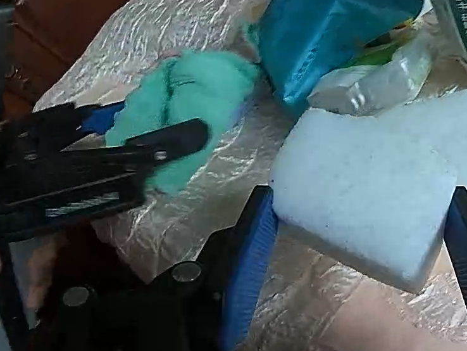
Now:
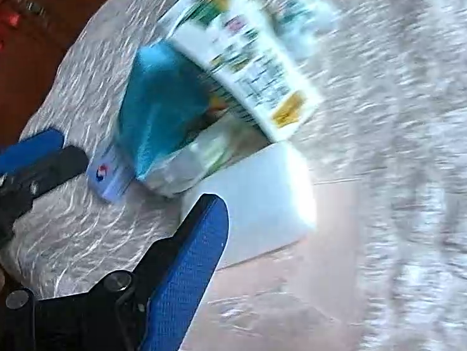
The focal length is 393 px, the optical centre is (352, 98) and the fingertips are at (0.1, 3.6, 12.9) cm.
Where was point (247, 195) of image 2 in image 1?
out of view
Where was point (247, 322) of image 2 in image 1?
[449, 314]
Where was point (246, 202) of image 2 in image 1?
out of view
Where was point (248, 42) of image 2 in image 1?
out of view
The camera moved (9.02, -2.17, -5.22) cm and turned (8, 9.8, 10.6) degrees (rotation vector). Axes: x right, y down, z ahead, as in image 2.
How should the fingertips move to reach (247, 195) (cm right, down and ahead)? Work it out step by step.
Match in image 1: out of view, so can't triangulate
Estimated depth: about 22.9 cm
Right of the camera: about -6.4 cm
Down from the camera: about 5.9 cm
From the fingertips = (right, down, depth) - fingertips = (-6.4, 5.9, 22.9) - (0.1, 3.6, 12.9) = (-6.5, 2.3, 10.0) cm
Between the fingers? no
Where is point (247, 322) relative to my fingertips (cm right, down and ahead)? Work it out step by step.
Match in image 1: (449, 314)
Lens distortion: too large to triangulate
Estimated depth: about 20.0 cm
Right of the camera: about -6.2 cm
Down from the camera: about 13.2 cm
From the fingertips = (right, down, depth) - fingertips = (-6.2, 13.2, 20.0) - (0.1, 3.6, 12.9) = (-6.3, 9.6, 7.1) cm
Between the fingers? no
